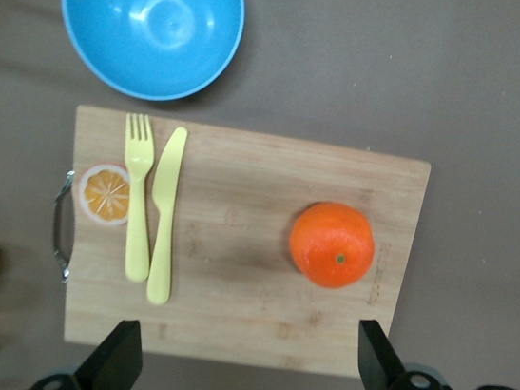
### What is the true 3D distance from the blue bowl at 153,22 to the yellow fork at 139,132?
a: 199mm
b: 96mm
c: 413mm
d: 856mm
b

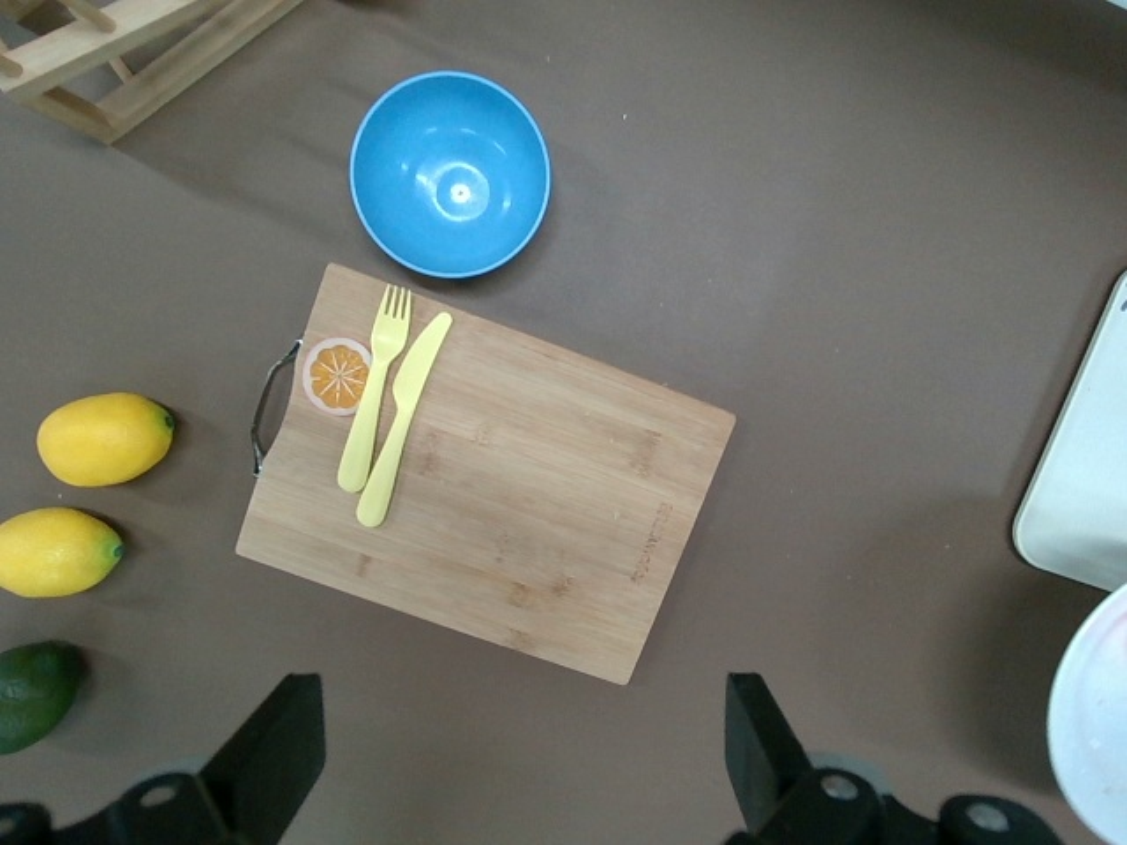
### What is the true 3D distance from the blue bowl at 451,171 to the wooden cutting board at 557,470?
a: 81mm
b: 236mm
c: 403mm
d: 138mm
b

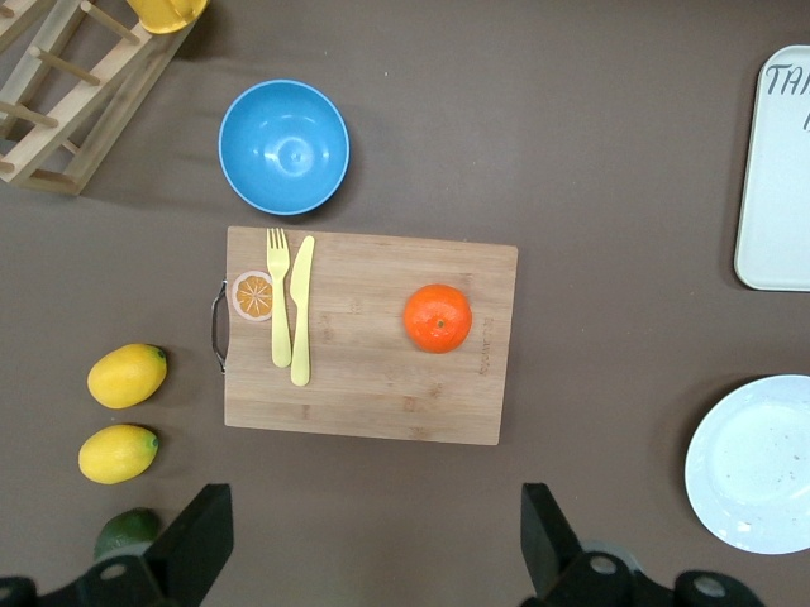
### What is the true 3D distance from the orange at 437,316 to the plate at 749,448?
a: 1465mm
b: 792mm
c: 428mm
c

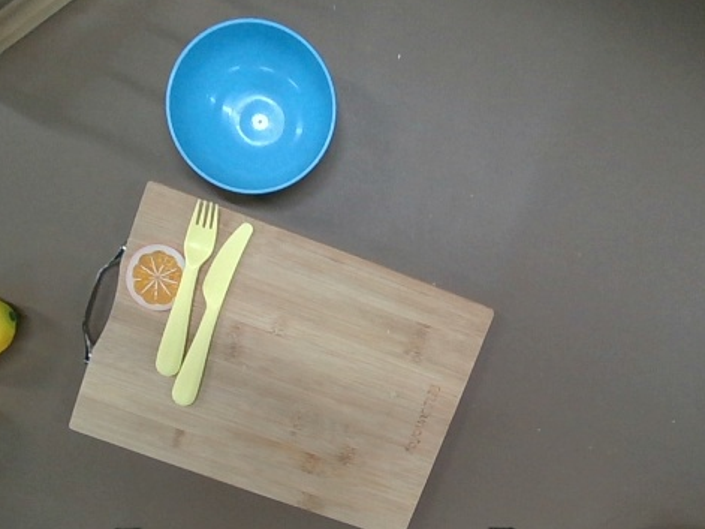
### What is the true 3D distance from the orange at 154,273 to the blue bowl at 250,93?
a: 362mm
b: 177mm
b

